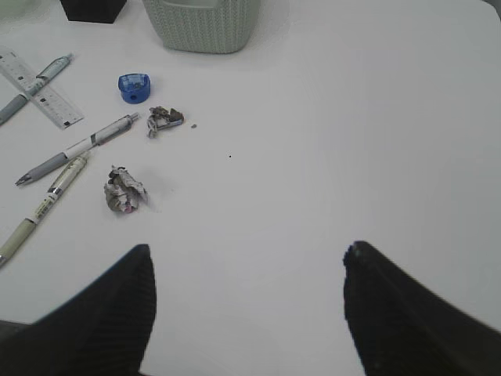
Checking: how far is the scraps from my camera right now? In inches, please. Just the number.
15
In this image, is the scraps narrower than 0.9 inches? (yes/no)
No.
